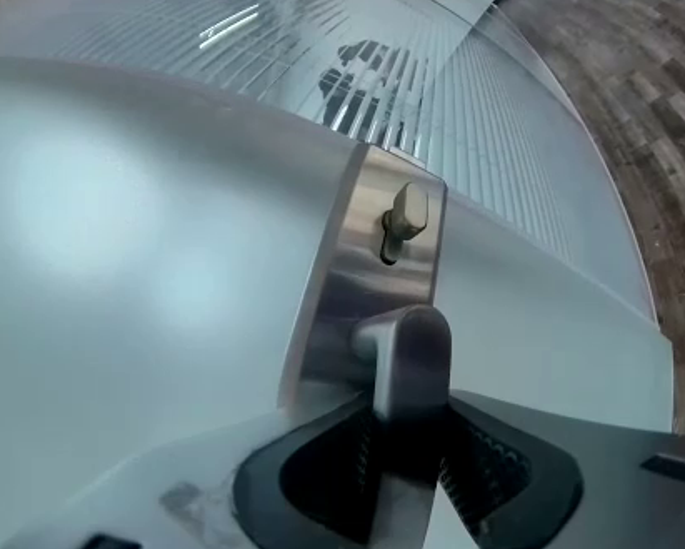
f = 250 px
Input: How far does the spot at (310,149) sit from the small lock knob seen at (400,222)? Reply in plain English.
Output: About 15.4cm, straight-line.
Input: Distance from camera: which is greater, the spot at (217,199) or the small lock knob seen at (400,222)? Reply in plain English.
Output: The spot at (217,199), by depth.
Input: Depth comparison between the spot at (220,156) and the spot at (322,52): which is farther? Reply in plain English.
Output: That's the spot at (322,52).
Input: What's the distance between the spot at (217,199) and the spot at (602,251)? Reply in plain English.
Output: About 74.9cm.
